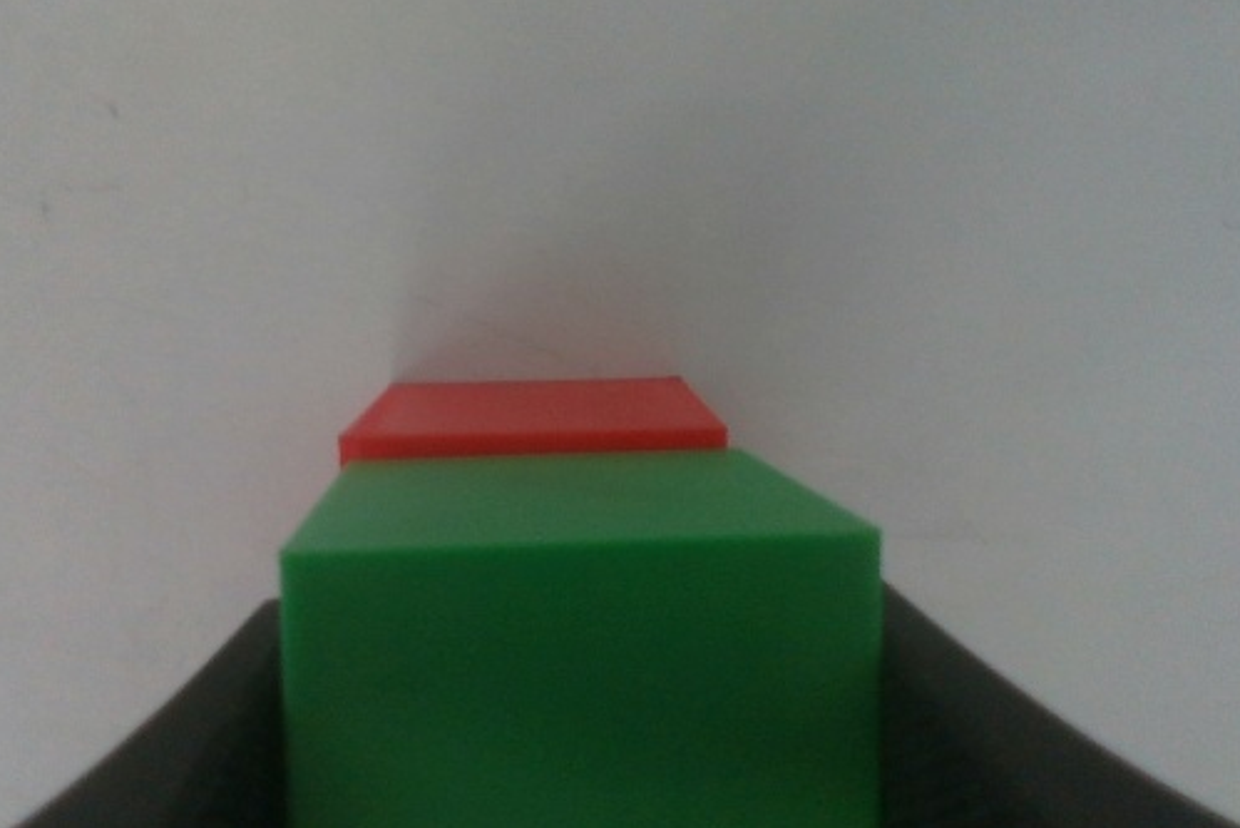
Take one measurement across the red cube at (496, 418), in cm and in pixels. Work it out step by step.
Real size ≈ 5.4 cm
Endpoints: (350, 425), (710, 409)
Size in pixels = √((710 - 350)² + (425 - 409)²) = 360 px
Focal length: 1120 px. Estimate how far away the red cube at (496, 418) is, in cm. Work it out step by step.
Depth = focal length × real size / size in pixels = 1120 × 5.4 / 360 = 16.8 cm
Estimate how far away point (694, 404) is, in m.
0.175
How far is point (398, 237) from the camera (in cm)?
18.4
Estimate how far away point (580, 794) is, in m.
0.089
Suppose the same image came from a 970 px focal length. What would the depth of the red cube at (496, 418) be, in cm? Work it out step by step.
Depth = focal length × real size / size in pixels = 970 × 5.4 / 360 = 14.6 cm
